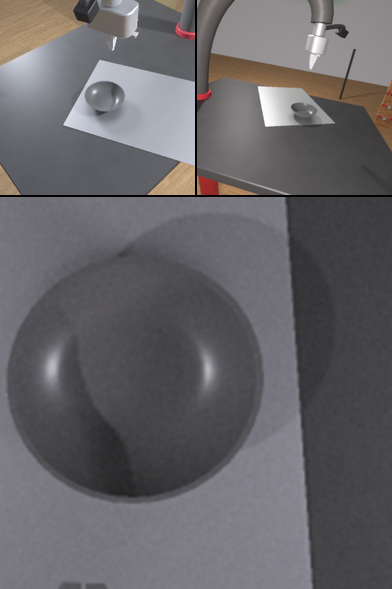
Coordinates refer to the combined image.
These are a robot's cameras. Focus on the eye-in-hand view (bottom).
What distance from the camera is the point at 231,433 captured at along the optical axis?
1.017 feet

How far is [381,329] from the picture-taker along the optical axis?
1.083 ft

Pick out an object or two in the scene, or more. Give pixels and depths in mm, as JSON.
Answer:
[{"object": "bowl", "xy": [135, 380], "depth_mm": 317}]

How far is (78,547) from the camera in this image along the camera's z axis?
13.44 inches

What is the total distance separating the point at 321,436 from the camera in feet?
1.119
